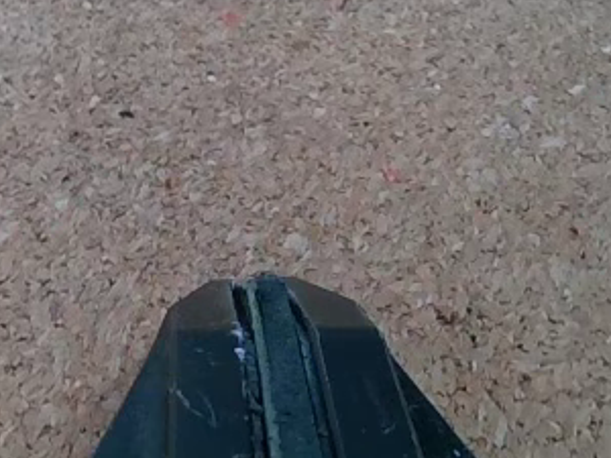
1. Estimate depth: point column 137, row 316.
That's 10.8 centimeters.
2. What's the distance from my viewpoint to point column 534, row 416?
Point column 534, row 416 sits about 10.6 centimeters away.
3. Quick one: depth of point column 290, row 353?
Point column 290, row 353 sits about 7.8 centimeters away.
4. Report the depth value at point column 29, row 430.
That's 9.7 centimeters.
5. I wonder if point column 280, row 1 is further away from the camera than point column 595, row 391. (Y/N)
Y.
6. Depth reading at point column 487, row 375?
10.8 centimeters.
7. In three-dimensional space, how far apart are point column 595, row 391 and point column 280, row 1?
Around 8.6 centimeters.
